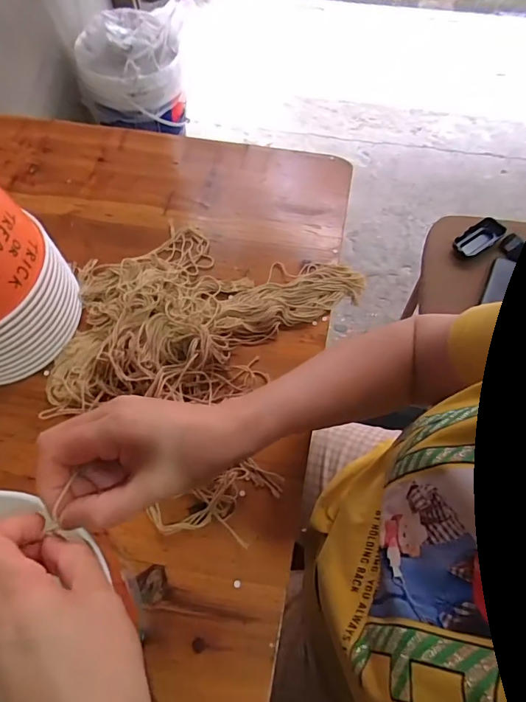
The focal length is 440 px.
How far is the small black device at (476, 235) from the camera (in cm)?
88.1
